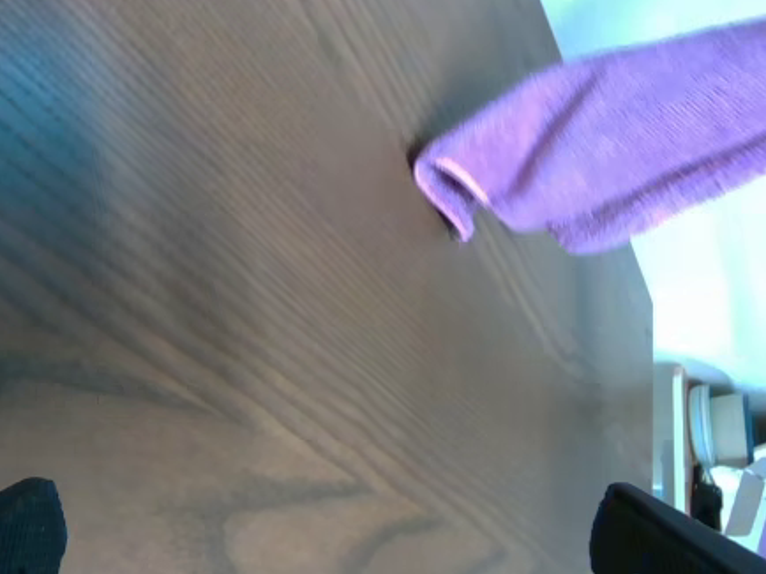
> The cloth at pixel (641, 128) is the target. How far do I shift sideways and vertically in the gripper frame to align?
Shift 160 mm to the right and 27 mm up.
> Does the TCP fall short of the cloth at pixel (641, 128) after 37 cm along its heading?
No
